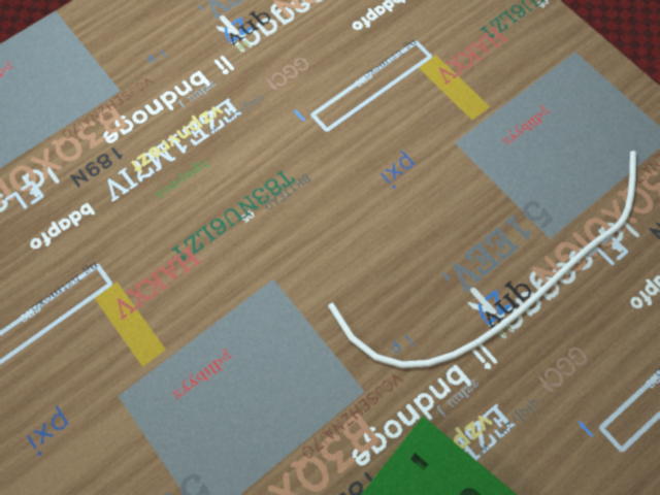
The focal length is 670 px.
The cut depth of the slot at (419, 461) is 0.3 in.
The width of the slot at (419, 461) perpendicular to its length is 0.2 in.
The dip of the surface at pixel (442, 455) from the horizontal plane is 0 degrees.
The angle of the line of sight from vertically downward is 21 degrees.
